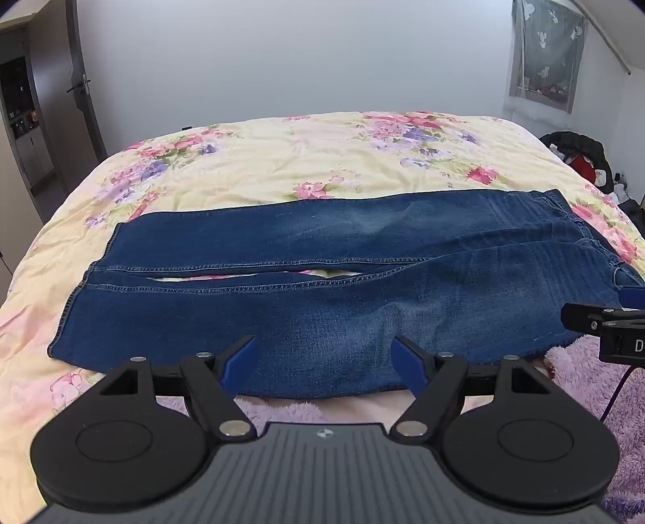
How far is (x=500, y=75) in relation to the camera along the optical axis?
5.497 feet

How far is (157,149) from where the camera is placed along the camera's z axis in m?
0.878

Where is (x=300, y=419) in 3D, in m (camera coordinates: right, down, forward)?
(-0.023, 0.152, 0.275)

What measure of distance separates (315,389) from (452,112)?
230.7cm

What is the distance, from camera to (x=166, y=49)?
148.9 centimetres

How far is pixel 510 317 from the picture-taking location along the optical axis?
0.347m

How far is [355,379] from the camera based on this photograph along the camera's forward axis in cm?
30.3

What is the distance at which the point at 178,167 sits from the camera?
2.388 ft

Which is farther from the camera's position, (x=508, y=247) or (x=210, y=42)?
(x=210, y=42)

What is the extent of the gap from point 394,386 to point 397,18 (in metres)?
2.182

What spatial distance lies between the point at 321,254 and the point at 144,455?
41.0 cm

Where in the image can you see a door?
(80, 80)

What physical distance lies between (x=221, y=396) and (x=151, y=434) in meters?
0.023

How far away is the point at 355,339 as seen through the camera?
334 mm

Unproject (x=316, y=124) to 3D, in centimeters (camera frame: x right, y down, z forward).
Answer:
(-2.3, -47.1, 91.0)

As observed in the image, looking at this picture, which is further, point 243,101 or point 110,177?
point 243,101

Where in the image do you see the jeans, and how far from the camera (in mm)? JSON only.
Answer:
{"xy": [322, 290], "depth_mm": 386}

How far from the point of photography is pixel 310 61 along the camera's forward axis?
1678mm

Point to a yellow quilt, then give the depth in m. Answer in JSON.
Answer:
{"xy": [282, 161], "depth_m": 0.701}

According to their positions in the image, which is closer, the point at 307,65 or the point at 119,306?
the point at 119,306
